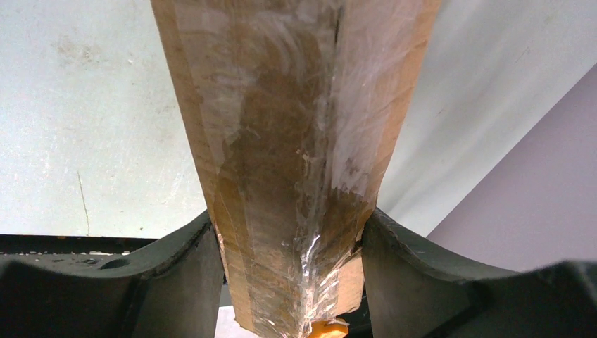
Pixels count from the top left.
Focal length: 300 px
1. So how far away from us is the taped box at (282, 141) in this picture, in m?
0.082 m
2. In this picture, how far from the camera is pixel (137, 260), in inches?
3.0 in
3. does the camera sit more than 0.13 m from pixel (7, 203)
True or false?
true
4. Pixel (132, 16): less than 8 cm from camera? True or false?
false
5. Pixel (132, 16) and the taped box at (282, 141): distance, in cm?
17.2 cm
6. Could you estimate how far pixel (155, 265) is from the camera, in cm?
7.1 cm
